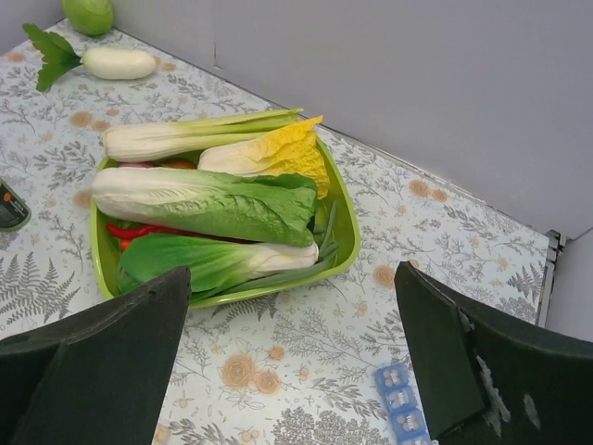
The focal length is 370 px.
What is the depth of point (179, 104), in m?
0.713
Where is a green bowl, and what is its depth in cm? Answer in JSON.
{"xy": [347, 222], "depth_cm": 53.4}
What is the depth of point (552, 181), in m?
0.607
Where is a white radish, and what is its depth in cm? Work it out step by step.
Location: (116, 63)
Opposite edges: (118, 79), (121, 49)
Size in the image = sqrt((121 - 118)**2 + (79 - 49)**2) = 30 px
Real size ~ 5.6 cm
Depth = focal length * real size / size in the image = 370 * 5.6 / 30 = 69.1 cm
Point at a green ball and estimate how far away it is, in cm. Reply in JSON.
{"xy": [88, 14], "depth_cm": 73.2}
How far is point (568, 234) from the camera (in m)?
0.667
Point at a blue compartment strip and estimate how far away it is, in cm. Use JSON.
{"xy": [400, 410], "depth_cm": 46.8}
